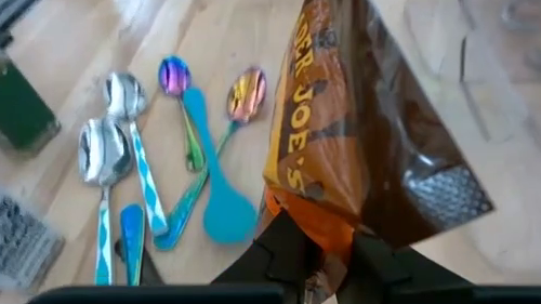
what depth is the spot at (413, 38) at ~36.7 centimeters
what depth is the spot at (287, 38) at ~38.5 centimeters
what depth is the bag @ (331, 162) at ~6.8 centimeters
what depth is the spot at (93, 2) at ~47.0 centimeters
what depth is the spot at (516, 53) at ~33.9 centimeters
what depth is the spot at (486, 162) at ~26.1 centimeters
